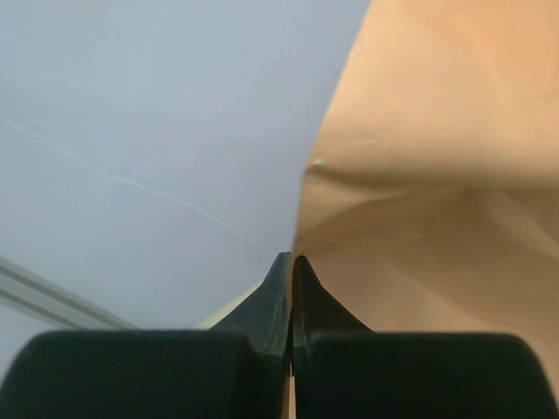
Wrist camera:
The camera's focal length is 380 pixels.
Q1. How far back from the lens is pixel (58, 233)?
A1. The depth is 39.0 centimeters.

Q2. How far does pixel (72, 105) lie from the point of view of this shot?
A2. I'd estimate 33.2 centimeters.

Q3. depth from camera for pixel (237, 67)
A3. Depth: 34.2 centimeters.

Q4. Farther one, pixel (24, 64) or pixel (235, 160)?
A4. Pixel (235, 160) is more distant.

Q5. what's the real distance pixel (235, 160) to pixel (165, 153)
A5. Close to 6.9 centimeters.

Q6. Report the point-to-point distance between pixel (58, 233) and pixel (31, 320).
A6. Roughly 11.7 centimeters.

